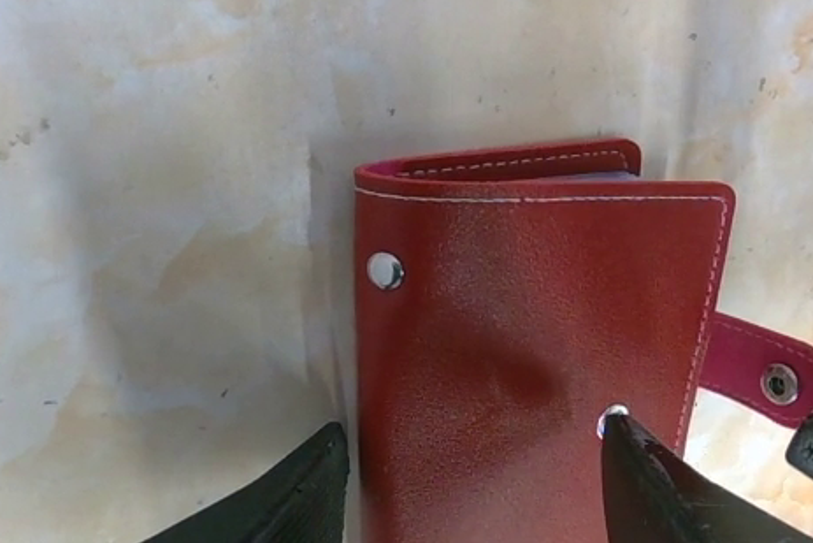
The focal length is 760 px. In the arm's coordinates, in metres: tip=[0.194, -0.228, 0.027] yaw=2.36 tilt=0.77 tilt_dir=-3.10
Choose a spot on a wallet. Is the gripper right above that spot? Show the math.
Wallet: pixel (539, 260)
Going straight down, the gripper lands at: (477, 434)
Gap right in the image: about 0.011 m
Gap up in the image: about 0.035 m
Image right, in the arm's axes = (cos(yaw), sin(yaw)) = (cos(2.36), sin(2.36)) = (-0.710, 0.704)
Image up, in the arm's axes = (-sin(yaw), cos(yaw)) = (-0.704, -0.710)
Move = gap right * image right + gap up * image up = 0.011 * (-0.710, 0.704) + 0.035 * (-0.704, -0.710) = (-0.032, -0.017) m
Target = tip + move = (0.194, -0.228) + (-0.032, -0.017) = (0.162, -0.245) m
Distance to move = sqrt((-0.032)^2 + (-0.017)^2) = 0.036 m
Lined up (within 0.02 m)? 0.036 >= 0.02, so no
